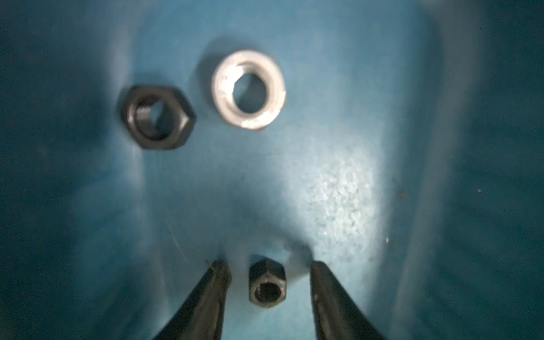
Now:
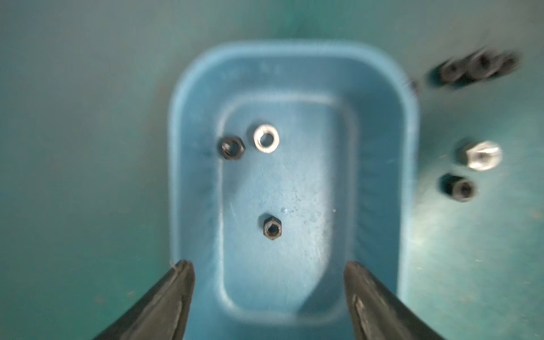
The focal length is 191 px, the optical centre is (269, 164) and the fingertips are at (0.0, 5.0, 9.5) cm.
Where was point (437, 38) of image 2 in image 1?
out of view
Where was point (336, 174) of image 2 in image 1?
[400, 173]
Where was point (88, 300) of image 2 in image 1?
out of view
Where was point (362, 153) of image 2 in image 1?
[479, 127]
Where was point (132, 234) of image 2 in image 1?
out of view
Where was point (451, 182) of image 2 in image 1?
out of view
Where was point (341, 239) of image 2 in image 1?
[393, 286]
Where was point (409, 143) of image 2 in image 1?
out of view
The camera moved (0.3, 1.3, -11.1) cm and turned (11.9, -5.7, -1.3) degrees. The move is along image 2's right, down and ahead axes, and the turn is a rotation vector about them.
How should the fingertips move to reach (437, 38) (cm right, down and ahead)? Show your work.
In image 1: out of view, so can't triangulate
Depth by eye ≈ 18.0 cm
Right of the camera ≈ 16.0 cm
Down from the camera ≈ -11.2 cm
From the fingertips = (right, down, depth) − fingertips = (16.0, -11.2, 18.0) − (0.0, 5.0, 9.5) = (16.0, -16.2, 8.5) cm
If I closed now, would that point be between the fingertips? no
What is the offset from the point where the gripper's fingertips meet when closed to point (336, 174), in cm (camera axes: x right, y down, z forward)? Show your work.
In image 1: (400, 173)
Lens distortion: small
Without the rotation = (400, 173) rotated by (-11.9, 5.7, 1.3) degrees = (435, 220)
Disparity in x = 435 − 336 = 99 px
Pixels from centre = 435 − 269 = 166 px
Depth = (focal length × move right − pixels from centre × move ahead) ÷ disparity = (191 × 0.3 − 166 × (-11.1)) ÷ 99 = (57.3 − (-1842.6)) ÷ 99 = 1899.9 ÷ 99 = 19.2 cm
Right of the camera = (x − centre x) × depth ÷ focal length = (336 − 269) × 19.2 ÷ 191 = 6.7 cm
Down from the camera = (y − centre y) × depth ÷ focal length = (174 − 164) × 19.2 ÷ 191 = 1.0 cm
From the fingertips = (right, down, depth) − fingertips = (6.7, 1.0, 19.2) − (0.0, 5.0, 9.5) = (6.7, -4.0, 9.7) cm
If I closed now, would that point be between the fingertips? no
